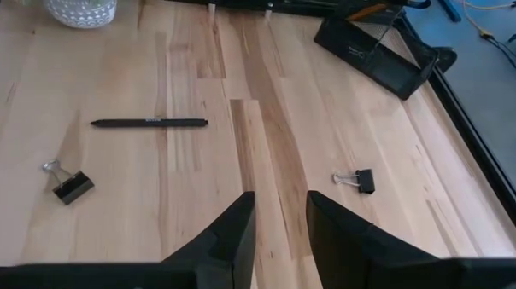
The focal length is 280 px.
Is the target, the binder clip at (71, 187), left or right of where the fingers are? left
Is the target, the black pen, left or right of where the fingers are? left
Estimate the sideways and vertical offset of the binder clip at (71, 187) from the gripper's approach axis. 203 mm to the left / 77 mm down
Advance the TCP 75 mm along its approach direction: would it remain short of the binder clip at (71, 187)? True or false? true
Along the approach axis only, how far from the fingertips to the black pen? 241 mm
